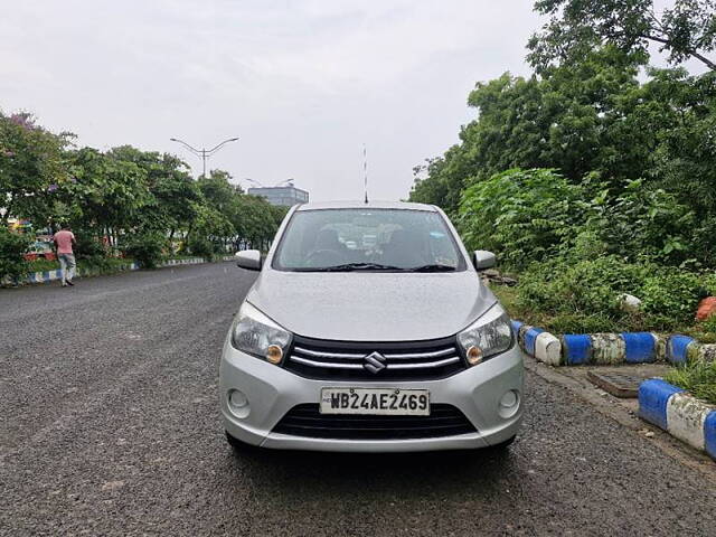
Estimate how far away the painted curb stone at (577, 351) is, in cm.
469.5
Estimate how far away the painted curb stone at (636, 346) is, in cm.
468.8
